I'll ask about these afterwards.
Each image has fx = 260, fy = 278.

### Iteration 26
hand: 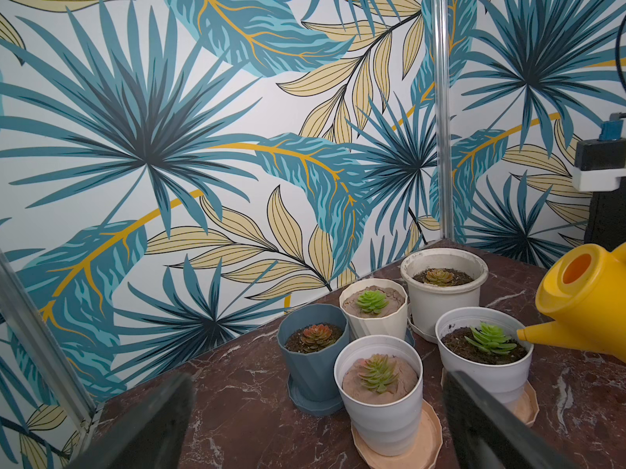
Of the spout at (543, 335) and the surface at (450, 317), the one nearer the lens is the spout at (543, 335).
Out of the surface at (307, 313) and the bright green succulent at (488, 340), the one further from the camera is the surface at (307, 313).

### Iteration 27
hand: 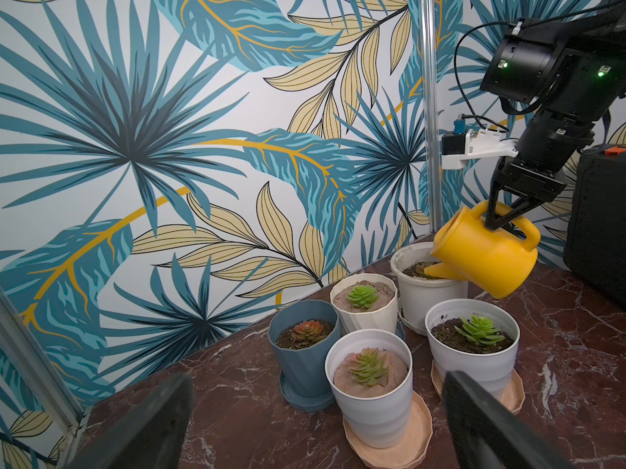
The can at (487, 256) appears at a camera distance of 392 mm.
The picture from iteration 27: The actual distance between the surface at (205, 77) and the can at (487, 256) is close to 663 mm.
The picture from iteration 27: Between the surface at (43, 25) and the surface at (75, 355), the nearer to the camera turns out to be the surface at (43, 25).
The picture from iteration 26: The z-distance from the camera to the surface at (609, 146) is 247 mm.
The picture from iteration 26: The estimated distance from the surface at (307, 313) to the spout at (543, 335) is 386 mm.
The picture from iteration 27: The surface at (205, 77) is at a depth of 606 mm.
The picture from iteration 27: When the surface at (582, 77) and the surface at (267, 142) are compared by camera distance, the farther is the surface at (267, 142).
